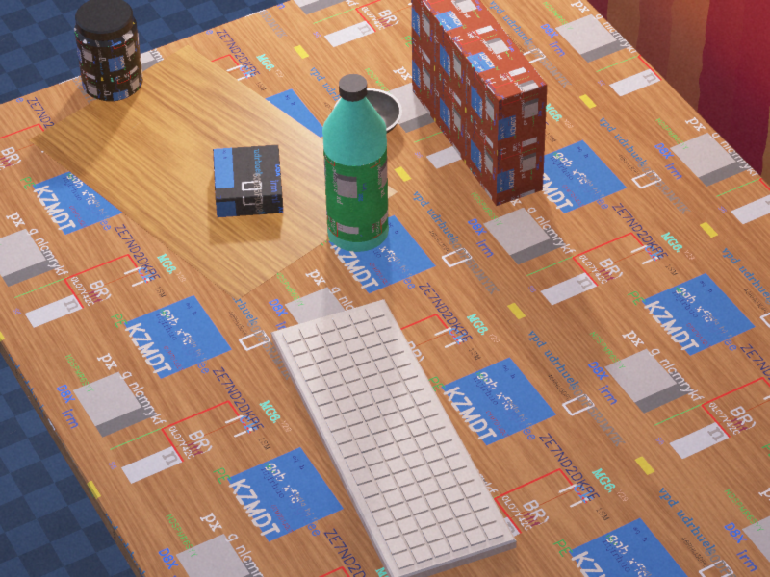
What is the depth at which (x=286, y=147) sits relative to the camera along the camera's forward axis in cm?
275.3

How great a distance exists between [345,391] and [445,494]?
0.566ft

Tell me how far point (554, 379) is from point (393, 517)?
25.9 centimetres

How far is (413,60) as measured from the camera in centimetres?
277.9

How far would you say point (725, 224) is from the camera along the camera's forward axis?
2.651m

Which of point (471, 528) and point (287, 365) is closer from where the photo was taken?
point (471, 528)

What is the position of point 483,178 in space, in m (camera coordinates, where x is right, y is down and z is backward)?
(0.112, -0.125, -2.686)

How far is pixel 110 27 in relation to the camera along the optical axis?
2.740 metres

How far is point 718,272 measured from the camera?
2599 millimetres

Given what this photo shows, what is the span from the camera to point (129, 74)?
2790mm

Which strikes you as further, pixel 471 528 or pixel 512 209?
pixel 512 209

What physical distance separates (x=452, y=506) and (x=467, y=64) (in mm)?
534

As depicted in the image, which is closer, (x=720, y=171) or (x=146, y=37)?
(x=720, y=171)

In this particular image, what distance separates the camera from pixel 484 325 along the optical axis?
2.549 m

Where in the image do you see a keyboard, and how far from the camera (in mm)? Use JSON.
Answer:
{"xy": [392, 442], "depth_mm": 2415}

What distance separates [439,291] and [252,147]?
0.968ft

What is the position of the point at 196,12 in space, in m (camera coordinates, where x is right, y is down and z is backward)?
(-0.325, -0.476, -4.087)

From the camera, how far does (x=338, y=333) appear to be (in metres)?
2.526
